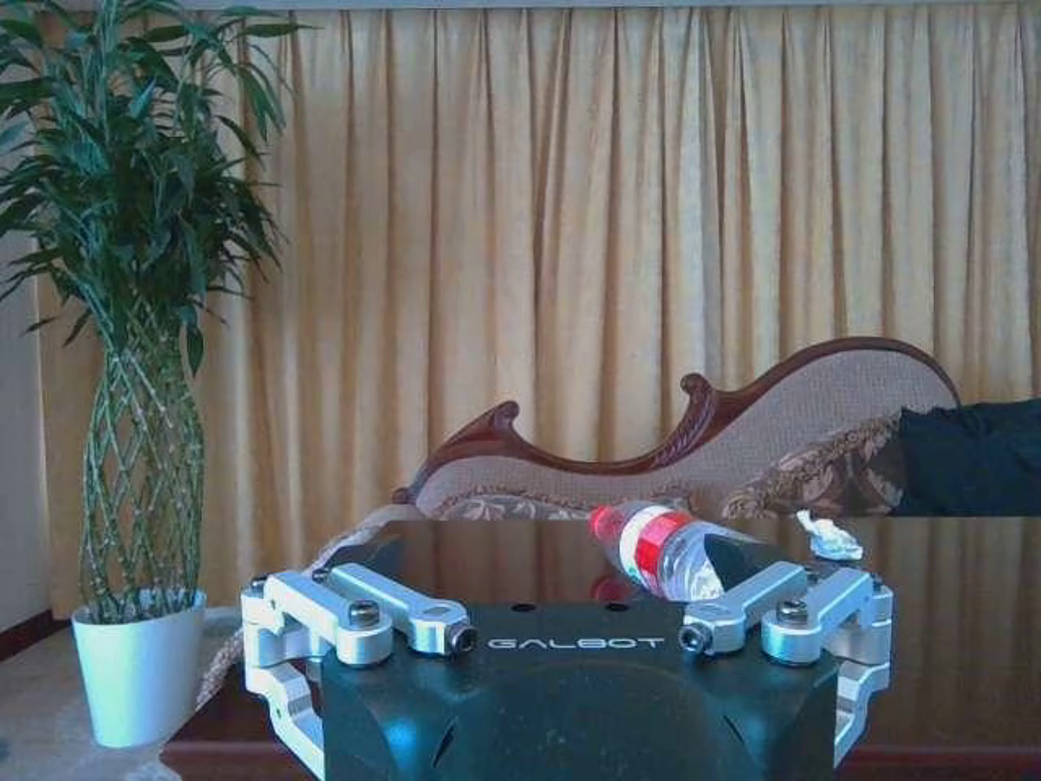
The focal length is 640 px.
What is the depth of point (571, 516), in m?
1.648
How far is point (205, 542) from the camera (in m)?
2.341
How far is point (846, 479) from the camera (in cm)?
160.9
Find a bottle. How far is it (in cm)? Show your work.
Position in the image: (664, 549)
Endpoints: (644, 589), (678, 510)
Size in the image = √((678 − 644)² + (589 − 510)²) = 86 px
Real size ≈ 6.3 cm
Distance = focal length × real size ÷ size in the image = 640 × 6.3 ÷ 86 = 46.9 cm
